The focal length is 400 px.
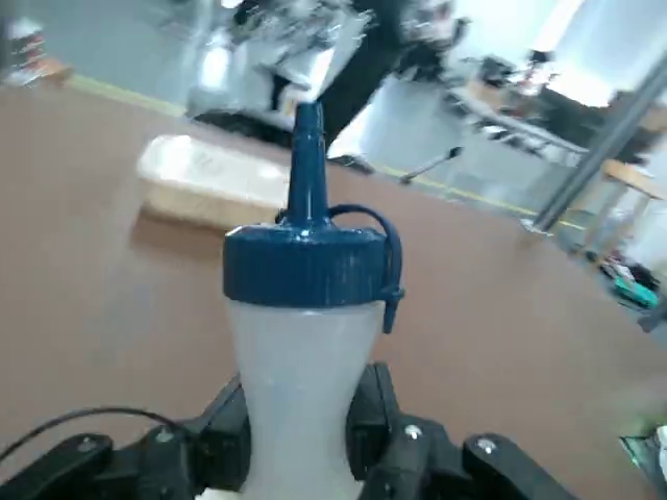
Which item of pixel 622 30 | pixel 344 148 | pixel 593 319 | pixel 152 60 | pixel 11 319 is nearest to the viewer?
pixel 11 319

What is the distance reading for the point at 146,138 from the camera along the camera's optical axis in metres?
0.666

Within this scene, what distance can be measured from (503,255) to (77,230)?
28.78 inches

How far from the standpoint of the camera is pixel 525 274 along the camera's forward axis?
0.787m

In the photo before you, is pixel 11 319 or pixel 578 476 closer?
pixel 11 319

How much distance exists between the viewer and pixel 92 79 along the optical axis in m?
3.132

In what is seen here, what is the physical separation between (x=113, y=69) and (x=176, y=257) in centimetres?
347.4

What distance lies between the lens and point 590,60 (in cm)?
452.7

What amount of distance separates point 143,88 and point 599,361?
342.8cm

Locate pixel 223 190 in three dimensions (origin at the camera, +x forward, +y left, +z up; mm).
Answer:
(506, 142, 81)

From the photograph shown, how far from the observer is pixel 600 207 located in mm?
2970

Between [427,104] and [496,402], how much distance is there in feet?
18.681

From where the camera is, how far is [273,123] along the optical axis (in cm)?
114.6

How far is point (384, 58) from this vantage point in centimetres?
119.2

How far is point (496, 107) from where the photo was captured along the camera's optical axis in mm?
2421

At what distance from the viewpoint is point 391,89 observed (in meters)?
5.567

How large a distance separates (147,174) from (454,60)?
6.065m

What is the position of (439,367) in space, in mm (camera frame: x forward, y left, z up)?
(493, -126, -138)

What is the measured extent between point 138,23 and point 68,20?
586 mm

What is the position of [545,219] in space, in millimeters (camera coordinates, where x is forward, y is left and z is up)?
(999, -520, 88)

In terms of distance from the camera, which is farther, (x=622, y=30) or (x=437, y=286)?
(x=622, y=30)

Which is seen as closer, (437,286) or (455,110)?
(437,286)

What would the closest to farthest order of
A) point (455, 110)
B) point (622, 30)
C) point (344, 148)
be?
point (344, 148)
point (622, 30)
point (455, 110)
